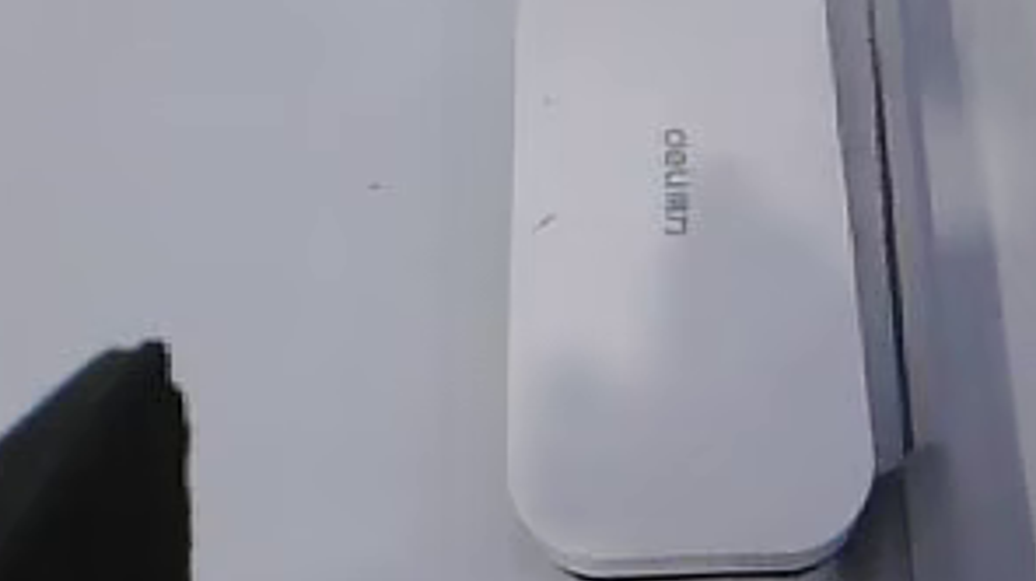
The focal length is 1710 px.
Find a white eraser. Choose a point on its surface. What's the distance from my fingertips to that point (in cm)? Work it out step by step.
Where the fingertips would meet: at (611, 447), depth ≈ 12.1 cm
White eraser: at (687, 250), depth ≈ 31.4 cm
Ahead = object depth - fingertip depth = 31.4 - 12.1 = 19.3 cm
Right of the fingertips ≈ 1.2 cm
Down from the fingertips ≈ 0.4 cm
Straight-line distance = √(ahead² + right² + down²) = √(19.3² + 1.2² + 0.4²) = 19.3 cm
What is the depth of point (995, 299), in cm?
33.8
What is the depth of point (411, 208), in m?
0.351
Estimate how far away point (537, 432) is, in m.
0.294
